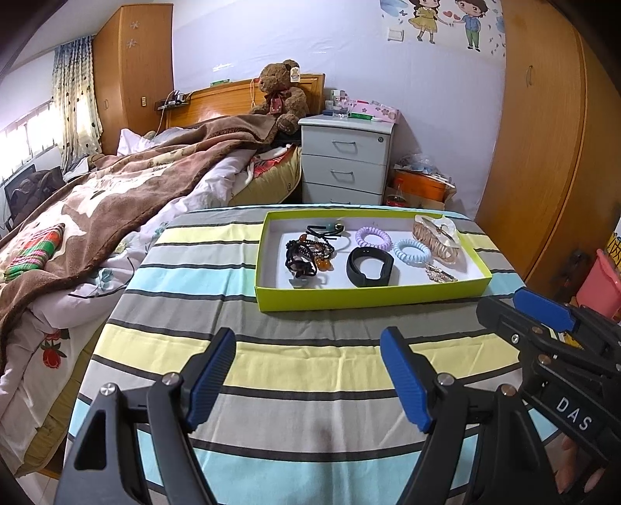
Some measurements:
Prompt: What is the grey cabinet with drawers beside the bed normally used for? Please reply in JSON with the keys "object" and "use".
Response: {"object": "grey bedside cabinet", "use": "storing small belongings and keeping things within reach of the bed"}

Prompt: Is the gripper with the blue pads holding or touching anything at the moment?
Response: No, there is nothing between its blue-padded jaws.

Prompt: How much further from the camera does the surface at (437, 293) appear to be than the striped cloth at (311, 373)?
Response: The gap is 0.044 metres.

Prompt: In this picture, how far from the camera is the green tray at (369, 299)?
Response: Roughly 0.230 metres.

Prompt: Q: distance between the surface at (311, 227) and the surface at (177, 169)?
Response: Around 0.773 metres.

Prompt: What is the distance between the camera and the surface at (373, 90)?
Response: About 1.060 metres from the camera.

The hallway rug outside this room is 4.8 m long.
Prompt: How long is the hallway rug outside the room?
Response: 4.8 m

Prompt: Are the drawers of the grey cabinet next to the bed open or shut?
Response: They are shut.

